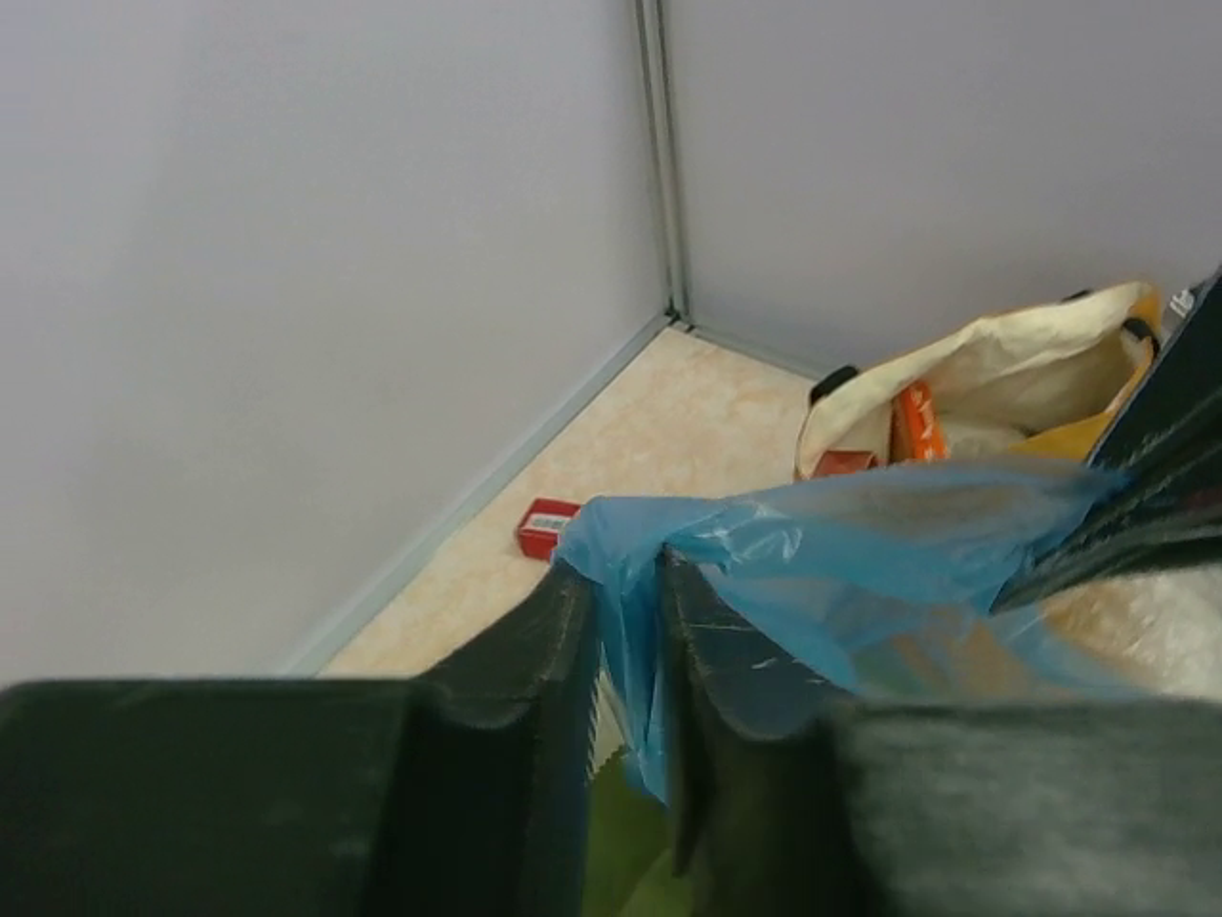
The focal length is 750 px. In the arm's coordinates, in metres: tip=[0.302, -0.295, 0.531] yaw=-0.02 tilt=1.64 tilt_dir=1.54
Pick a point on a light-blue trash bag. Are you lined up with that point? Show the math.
Light-blue trash bag: at (842, 564)
Spot straight below the gripper: (625, 555)
Error right in the image ≈ 0.045 m
Error up in the image ≈ 0.010 m
Image right, in the arm's axes = (cos(yaw), sin(yaw)) = (cos(-0.02), sin(-0.02)) = (1.000, -0.020)
Image up, in the arm's axes = (-sin(yaw), cos(yaw)) = (0.020, 1.000)
Move = error right × image right + error up × image up = 0.045 × (1.000, -0.020) + 0.010 × (0.020, 1.000) = (0.045, 0.009) m
Goal = tip + move = (0.302, -0.295) + (0.045, 0.009) = (0.347, -0.286) m
Length of the move = √(0.045² + 0.009²) = 0.046 m
Lined up (within 0.02 m)? 0.046 ≥ 0.02, so no
